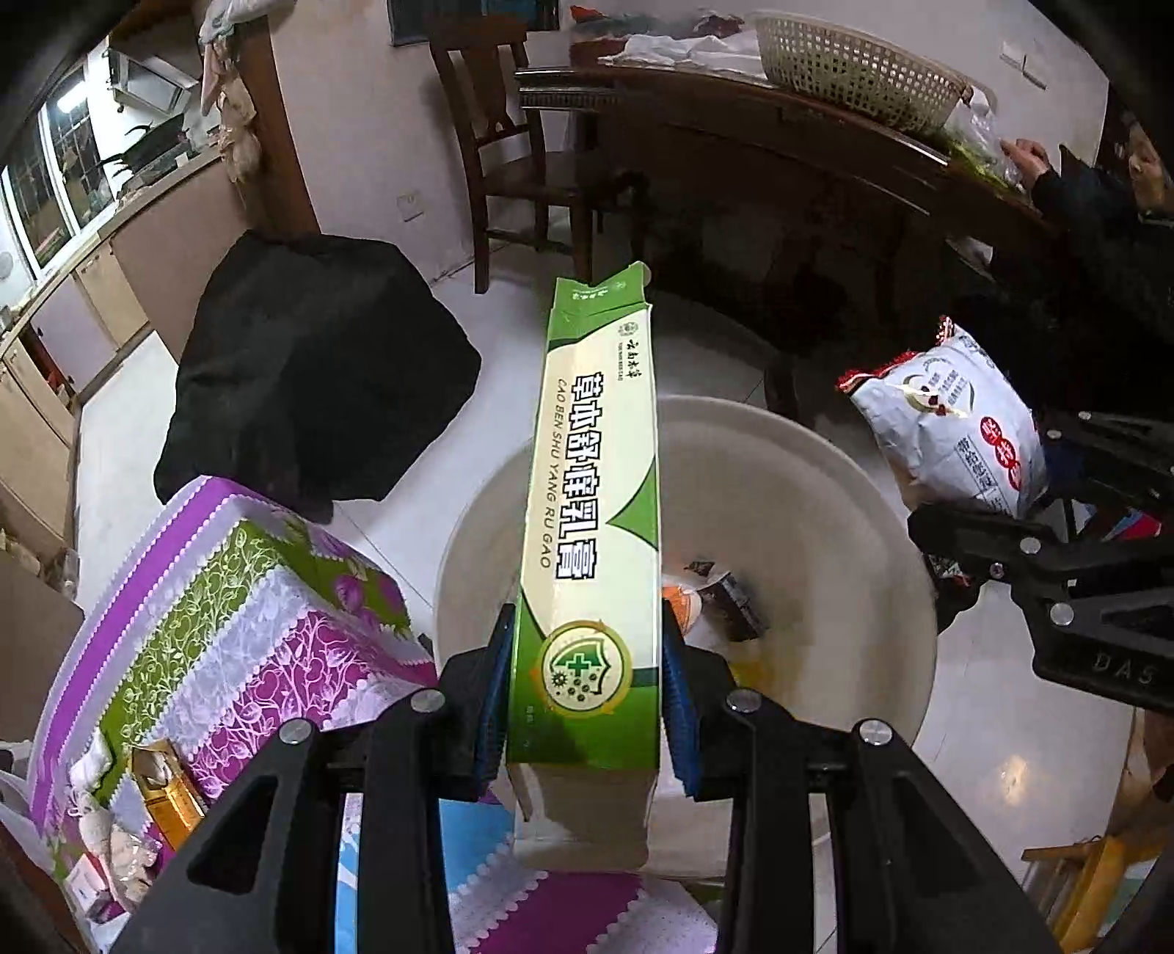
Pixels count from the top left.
### check: width of the green carton < 0.7 in?
nope

### Please compute the straight-line distance between the cream bucket @ (844,470) and the green carton @ (595,529). Use inches.
7

### Checking: how far is the green carton from my camera right now (inches)?
4

